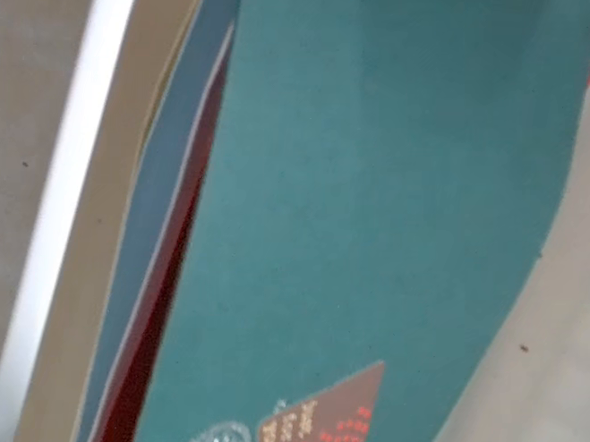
1. What distance separates point column 414, row 11 from the camera? In m, please. Answer in a sentence.
The estimated depth of point column 414, row 11 from the camera is 0.118 m.
2. What's the depth to point column 230, row 362? In m, please. Answer in a sentence.
Point column 230, row 362 lies at roughly 0.115 m from the camera.
3. Report the depth value at point column 308, row 420. In m, please. Answer in a sentence.
Point column 308, row 420 lies at roughly 0.138 m from the camera.
4. Next, the distance between point column 442, row 77 and point column 365, row 301. In m, please. Answer in a sentence.
As the crow flies, point column 442, row 77 to point column 365, row 301 is 0.043 m.
5. How far into the scene is point column 442, row 77, counting from the camera? In m, please. Tell me briefly.
Point column 442, row 77 is at a depth of 0.127 m.
6. From the camera, how far is point column 365, row 301? In m, please. Answer in a sentence.
The picture puts point column 365, row 301 at a depth of 0.136 m.
7. is point column 508, row 97 closer than 0.2 m to the camera
Answer yes or no.
yes
8. Length of the straight line joining point column 414, row 11 and point column 508, row 97? In m, please. Answer in a sentence.
As the crow flies, point column 414, row 11 to point column 508, row 97 is 0.033 m.
